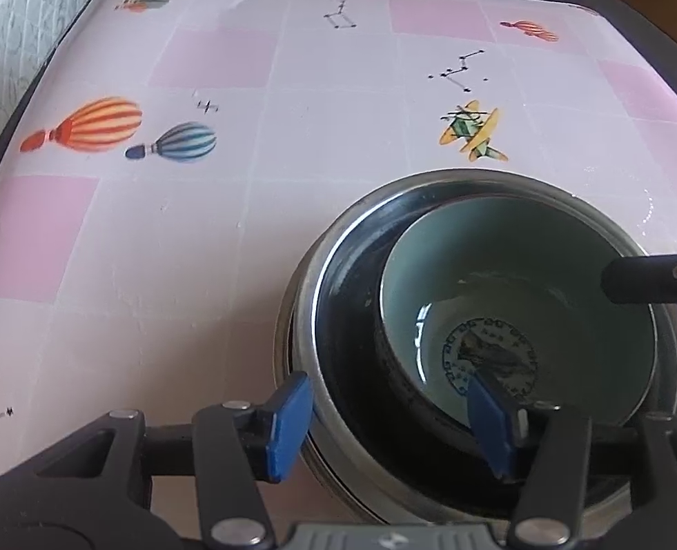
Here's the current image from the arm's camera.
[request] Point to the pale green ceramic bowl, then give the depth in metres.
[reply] [519, 303], 0.225 m
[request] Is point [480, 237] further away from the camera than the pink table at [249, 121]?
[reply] no
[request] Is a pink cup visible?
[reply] no
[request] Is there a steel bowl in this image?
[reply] yes
